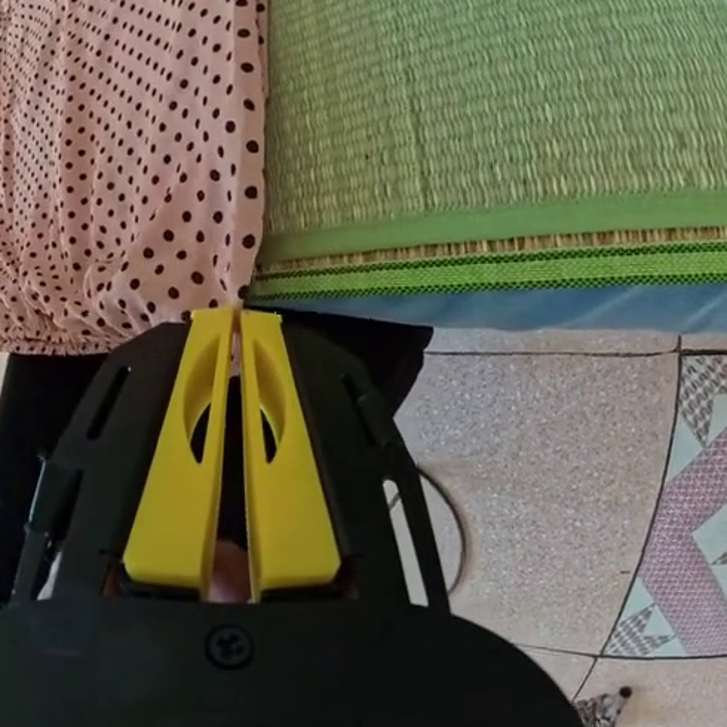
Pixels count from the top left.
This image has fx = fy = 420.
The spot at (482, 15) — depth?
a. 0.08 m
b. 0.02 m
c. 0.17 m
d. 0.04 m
c
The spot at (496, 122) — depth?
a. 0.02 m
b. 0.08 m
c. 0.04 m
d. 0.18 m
d
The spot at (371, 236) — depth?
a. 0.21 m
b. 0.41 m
a
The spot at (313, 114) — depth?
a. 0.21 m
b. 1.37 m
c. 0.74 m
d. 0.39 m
a
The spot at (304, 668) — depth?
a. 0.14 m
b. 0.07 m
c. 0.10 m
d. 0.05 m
d
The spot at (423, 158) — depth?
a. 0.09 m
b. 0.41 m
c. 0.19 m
c
